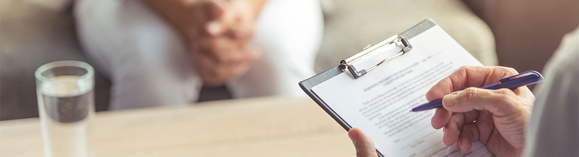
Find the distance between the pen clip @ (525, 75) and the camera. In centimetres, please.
roughly 67.1 centimetres
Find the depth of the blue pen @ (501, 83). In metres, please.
roughly 0.684 metres
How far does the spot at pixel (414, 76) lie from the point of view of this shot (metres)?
roughly 0.742 metres
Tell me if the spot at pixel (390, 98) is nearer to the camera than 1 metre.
yes
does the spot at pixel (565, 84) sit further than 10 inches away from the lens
yes
